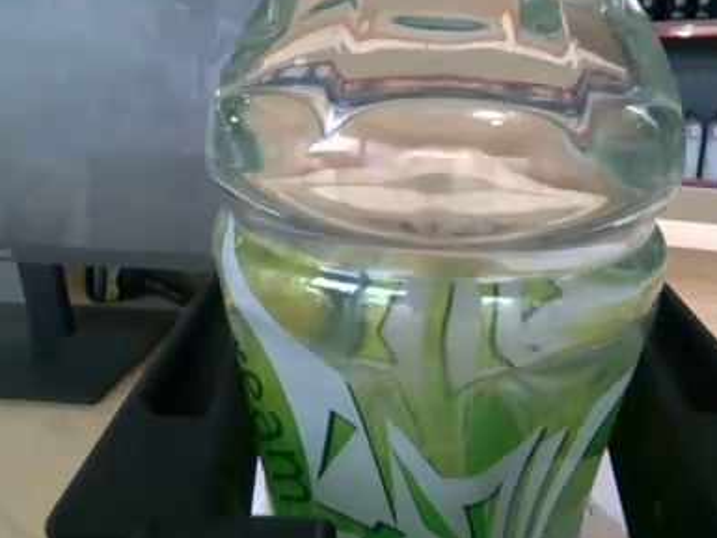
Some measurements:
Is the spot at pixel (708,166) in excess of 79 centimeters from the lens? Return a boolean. true
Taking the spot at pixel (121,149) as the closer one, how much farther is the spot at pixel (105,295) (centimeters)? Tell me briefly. The gap is 21.0 centimeters.
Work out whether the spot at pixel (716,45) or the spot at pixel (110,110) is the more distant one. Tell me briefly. That would be the spot at pixel (716,45).
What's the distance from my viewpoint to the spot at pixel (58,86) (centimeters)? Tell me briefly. Roughly 54.5 centimeters from the viewpoint.
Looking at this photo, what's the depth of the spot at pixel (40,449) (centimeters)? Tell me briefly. 49.4 centimeters, roughly.
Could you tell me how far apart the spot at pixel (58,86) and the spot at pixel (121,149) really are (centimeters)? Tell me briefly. Around 8.4 centimeters.
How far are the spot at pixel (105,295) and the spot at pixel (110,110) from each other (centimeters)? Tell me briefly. Close to 28.5 centimeters.
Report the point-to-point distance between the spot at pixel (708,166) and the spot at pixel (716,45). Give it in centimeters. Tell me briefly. approx 36.5 centimeters
